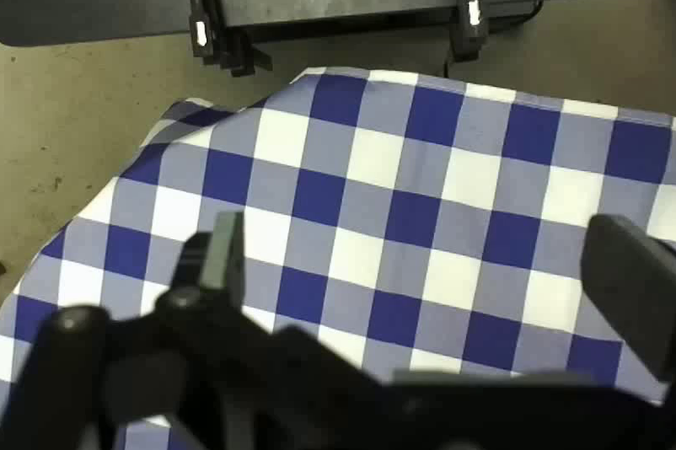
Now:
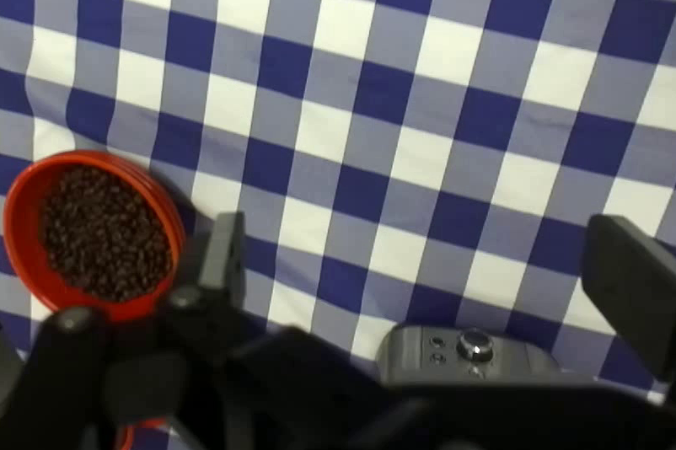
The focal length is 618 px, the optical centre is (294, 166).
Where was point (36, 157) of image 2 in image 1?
out of view
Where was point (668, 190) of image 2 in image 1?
out of view
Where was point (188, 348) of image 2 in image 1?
on the gripper
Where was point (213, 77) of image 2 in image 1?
out of view
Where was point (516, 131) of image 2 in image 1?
out of view
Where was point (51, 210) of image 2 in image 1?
out of view
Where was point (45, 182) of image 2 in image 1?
out of view
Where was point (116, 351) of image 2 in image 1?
on the gripper
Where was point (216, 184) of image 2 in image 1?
out of view
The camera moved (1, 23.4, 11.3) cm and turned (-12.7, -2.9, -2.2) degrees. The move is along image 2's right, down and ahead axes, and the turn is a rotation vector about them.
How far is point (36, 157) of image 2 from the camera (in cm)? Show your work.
Same point in image 1: out of view, so can't triangulate
Depth by eye ≈ 56.9 cm
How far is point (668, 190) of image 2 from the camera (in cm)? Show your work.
Same point in image 1: out of view, so can't triangulate
Depth by eye ≈ 45.7 cm
